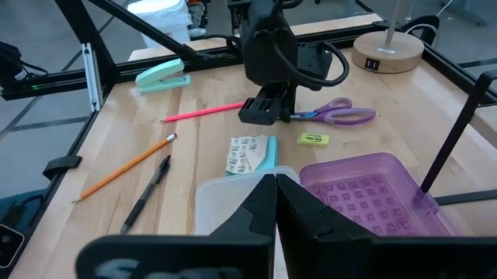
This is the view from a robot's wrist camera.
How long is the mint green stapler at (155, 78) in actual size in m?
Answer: My estimate is 0.099 metres.
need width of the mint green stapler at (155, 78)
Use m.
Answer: I'd estimate 0.056 metres.
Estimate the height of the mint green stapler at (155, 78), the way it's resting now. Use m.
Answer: I'd say 0.047 metres.
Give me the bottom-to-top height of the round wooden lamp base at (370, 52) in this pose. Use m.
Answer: It stands 0.034 metres high.
